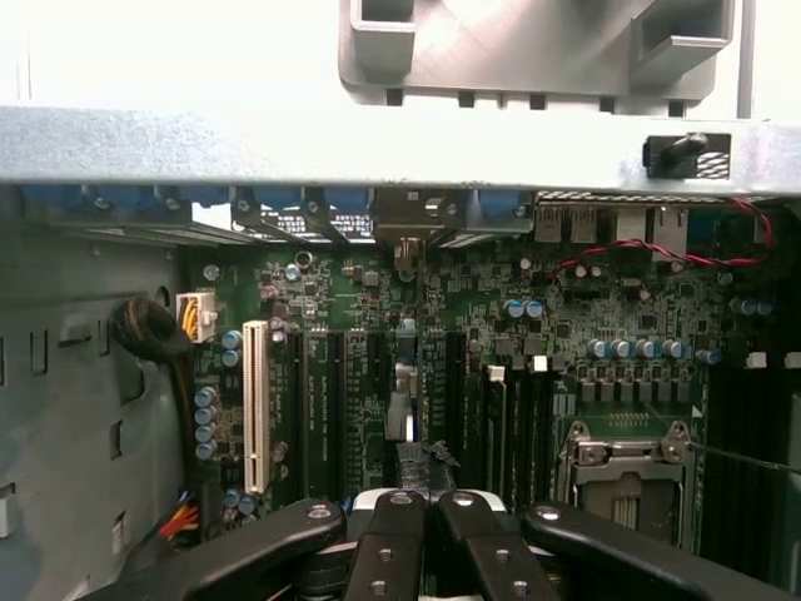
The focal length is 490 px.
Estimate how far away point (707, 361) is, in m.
0.258
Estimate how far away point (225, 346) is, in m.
0.248
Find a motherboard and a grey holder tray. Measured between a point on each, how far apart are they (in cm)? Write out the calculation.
Motherboard: at (546, 356), depth ≈ 24.4 cm
Grey holder tray: at (543, 46), depth ≈ 26.7 cm
Offset in the image plane ≈ 16.6 cm
Depth offset = 26.7 - 24.4 = 2.3 cm
Distance = sqrt(offset in the image plane^2 + depth offset^2) = sqrt(16.6^2 + 2.3^2) = 16.8 cm
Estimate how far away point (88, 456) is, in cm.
17.8
